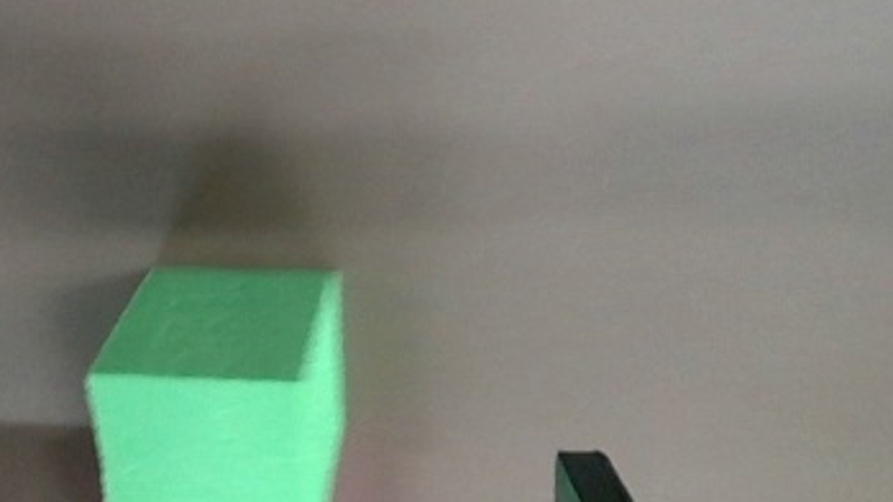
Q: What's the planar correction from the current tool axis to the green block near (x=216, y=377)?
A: It's 18 millimetres to the left and 23 millimetres down in the gripper's frame.
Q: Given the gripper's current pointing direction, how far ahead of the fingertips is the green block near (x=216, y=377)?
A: Approx. 100 millimetres.
